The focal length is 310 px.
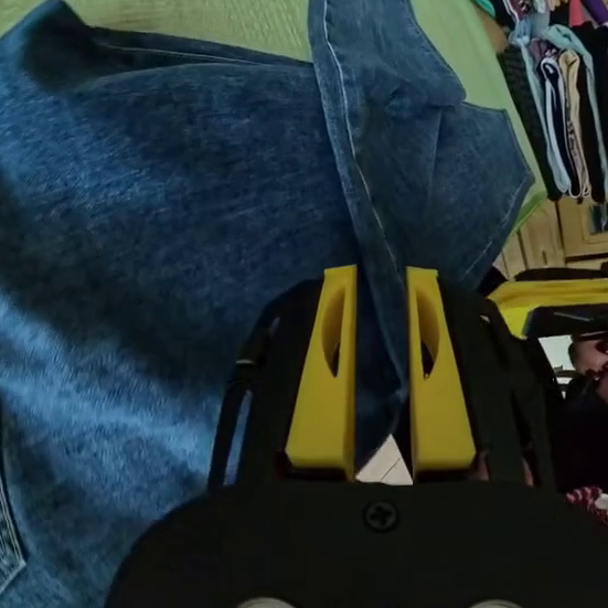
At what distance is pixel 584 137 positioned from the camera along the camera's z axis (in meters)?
0.395

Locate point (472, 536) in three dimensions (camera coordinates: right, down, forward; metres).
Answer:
(0.026, 0.042, 0.040)

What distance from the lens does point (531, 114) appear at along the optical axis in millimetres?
463

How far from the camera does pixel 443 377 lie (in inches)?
2.96

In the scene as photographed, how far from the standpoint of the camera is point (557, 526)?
3.5cm

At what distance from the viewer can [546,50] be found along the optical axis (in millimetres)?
365

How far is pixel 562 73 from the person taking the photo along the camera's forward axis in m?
0.361

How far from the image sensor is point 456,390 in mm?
71

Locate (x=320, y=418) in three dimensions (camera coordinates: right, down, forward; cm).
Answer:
(0.3, 2.8, 7.4)

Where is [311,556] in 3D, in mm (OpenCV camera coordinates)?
(-2, 44, 45)

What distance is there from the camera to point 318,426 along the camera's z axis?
0.073m

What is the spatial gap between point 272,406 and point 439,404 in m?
0.042

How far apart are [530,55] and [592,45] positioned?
5.78 inches

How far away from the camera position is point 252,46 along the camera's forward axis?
0.186 meters

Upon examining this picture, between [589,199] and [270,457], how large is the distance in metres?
0.756

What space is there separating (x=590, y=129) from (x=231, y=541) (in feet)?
2.529

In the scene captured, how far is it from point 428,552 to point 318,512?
0.021 metres
